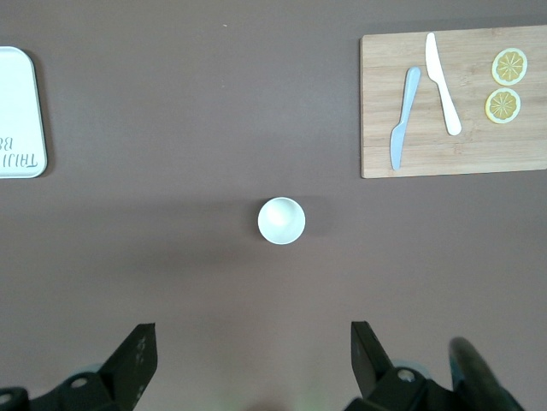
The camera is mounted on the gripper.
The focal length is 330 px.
Not the pixel distance, the real one: how far is the spot at pixel x=261, y=98 from the spot at pixel x=395, y=359? No need to be exact. Roughly 23 inches.
depth from camera for the spot at pixel x=222, y=297
No need to be exact. Estimated at 25 inches.
the spot at pixel x=382, y=339 further than 43 inches from cam No
I want to know how far the spot at pixel x=59, y=175 is from the camera. No need to be exact. Roughly 24 inches.
How far away does the spot at pixel x=373, y=128 sit from the point where this was shot? No need to be exact. The spot at pixel x=373, y=128 sits about 23 inches away.
From where this photo was taken, how far away is the spot at pixel x=395, y=359? No need to be exact. Looks like 26 inches.
Compute the depth of the spot at pixel x=261, y=98 in camera coordinates. No need to be exact. Close to 23 inches.
